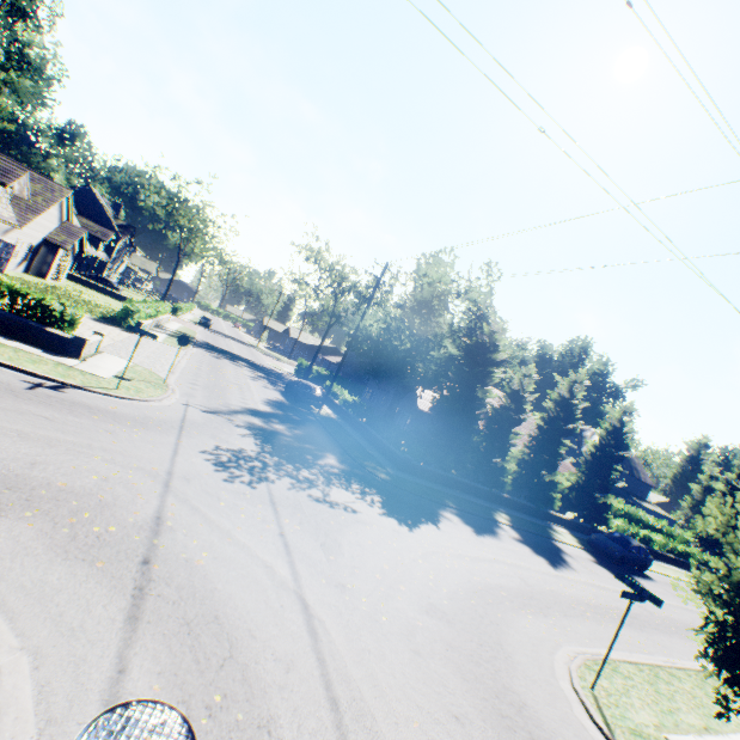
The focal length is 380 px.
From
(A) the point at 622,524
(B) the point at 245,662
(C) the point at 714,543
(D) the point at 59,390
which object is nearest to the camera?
(B) the point at 245,662

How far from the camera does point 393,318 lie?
2825 centimetres

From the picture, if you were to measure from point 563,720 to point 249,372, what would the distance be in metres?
30.8

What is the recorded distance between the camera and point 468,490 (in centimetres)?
2330

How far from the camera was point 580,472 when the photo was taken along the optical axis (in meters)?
30.4

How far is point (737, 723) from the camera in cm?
950

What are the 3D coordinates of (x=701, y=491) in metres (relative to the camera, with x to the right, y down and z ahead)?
(63.61, 23.49, 72.43)

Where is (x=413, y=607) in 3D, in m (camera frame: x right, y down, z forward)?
(0.95, 5.23, 8.33)

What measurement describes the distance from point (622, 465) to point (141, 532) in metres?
72.3

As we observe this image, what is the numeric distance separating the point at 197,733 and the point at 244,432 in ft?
39.3

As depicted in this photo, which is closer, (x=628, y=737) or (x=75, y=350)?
(x=628, y=737)

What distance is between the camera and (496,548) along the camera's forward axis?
50.6ft

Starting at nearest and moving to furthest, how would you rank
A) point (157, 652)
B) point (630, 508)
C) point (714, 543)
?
point (157, 652) < point (630, 508) < point (714, 543)

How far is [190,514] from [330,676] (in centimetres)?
431

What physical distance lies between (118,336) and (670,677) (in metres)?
28.9

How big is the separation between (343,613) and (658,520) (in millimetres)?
45277

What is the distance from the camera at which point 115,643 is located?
465 cm

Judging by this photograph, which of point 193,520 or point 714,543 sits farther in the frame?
point 714,543

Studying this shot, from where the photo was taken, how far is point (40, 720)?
142 inches

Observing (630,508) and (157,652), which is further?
(630,508)

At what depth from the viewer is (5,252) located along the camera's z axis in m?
26.2

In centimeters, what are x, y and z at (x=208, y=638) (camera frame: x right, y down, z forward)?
(-224, 374, 529)

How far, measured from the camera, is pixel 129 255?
6034 cm
